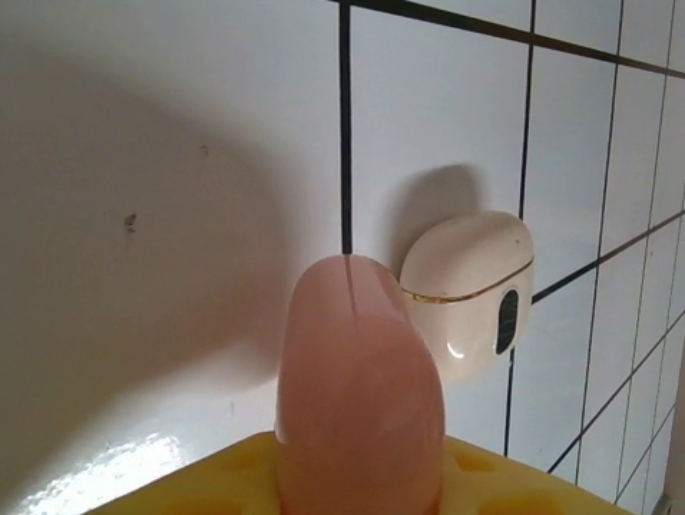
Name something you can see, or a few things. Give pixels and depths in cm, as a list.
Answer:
- white case (469, 291): 14.4 cm
- pink case (358, 431): 6.3 cm

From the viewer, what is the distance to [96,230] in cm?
9.1

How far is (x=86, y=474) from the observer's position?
0.314ft

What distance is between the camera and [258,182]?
0.378 ft

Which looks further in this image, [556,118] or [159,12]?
[556,118]

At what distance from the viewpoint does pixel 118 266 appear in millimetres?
95

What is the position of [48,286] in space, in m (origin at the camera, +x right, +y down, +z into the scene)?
(-0.045, 0.004, 0.086)

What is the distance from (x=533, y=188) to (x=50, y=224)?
7.08 inches

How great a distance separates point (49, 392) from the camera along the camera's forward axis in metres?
0.089

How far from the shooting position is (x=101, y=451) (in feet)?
0.319

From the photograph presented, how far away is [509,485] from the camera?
69 mm

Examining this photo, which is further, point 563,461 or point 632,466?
point 632,466

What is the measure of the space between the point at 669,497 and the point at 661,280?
0.362 meters

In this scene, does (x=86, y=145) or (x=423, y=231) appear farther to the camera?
(x=423, y=231)

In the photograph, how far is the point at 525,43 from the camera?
0.642ft

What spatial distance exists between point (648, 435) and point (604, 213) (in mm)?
280

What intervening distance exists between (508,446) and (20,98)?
0.722ft

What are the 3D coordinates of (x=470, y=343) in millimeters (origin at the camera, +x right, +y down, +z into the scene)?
(34, 23, 149)
